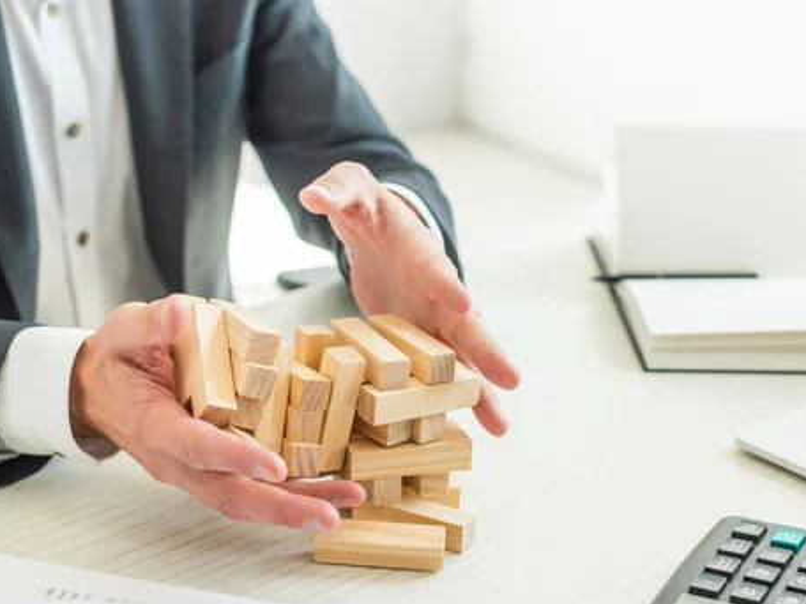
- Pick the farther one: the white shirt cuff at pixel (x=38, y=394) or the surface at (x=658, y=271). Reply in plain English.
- Between the white shirt cuff at pixel (x=38, y=394) and the surface at (x=658, y=271), the one lying at greater depth is the surface at (x=658, y=271).
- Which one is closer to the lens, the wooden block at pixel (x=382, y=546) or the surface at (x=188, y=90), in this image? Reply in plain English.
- Between the wooden block at pixel (x=382, y=546) and the surface at (x=188, y=90), the one closer to the camera is the wooden block at pixel (x=382, y=546).
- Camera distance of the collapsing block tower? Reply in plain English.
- Seen from the camera, the collapsing block tower lies at a depth of 41.7 in.
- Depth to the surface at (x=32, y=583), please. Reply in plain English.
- The range from the camera to the surface at (x=32, y=583) is 39.7 in.
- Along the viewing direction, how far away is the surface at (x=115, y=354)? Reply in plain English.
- The distance from the camera to the surface at (x=115, y=354) comes out to 42.0 in.
